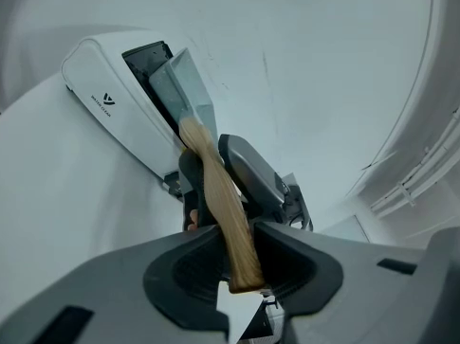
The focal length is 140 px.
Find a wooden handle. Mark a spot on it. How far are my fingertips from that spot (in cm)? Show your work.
Where the fingertips would meet: at (246, 221), depth ≈ 11.0 cm
Wooden handle: at (222, 198), depth ≈ 9.4 cm
Forward = object depth - fingertip depth = 9.4 - 11.0 = -1.6 cm
Right of the fingertips ≈ -1.8 cm
Down from the fingertips ≈ -2.4 cm
Distance = √(forward² + right² + down²) = √((-1.6)² + (-1.8)² + (-2.4)²) = 3.4 cm
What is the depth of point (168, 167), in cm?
20.7
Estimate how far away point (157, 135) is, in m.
0.166
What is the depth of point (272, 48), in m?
0.358
